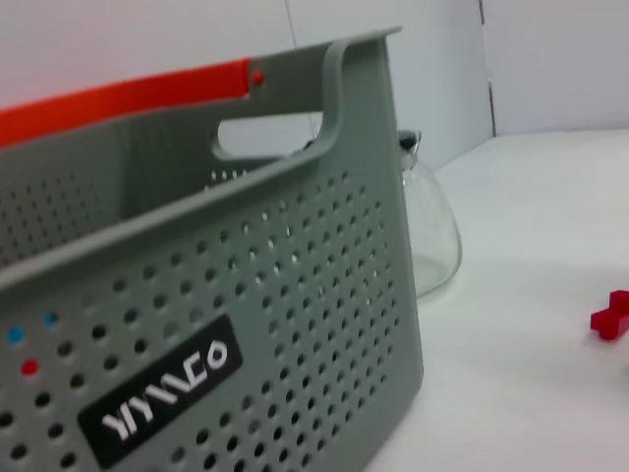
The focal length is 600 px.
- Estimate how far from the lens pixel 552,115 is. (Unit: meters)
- The depth is 0.856 m.
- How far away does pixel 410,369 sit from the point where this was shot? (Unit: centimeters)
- Roughly 31.1 cm.
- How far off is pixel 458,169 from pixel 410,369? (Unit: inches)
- Roughly 20.4 in.
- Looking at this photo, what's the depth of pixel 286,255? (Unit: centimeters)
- That's 22.8 cm.
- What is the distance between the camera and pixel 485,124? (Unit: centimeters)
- About 88.9 cm from the camera.
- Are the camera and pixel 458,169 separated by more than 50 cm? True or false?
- true
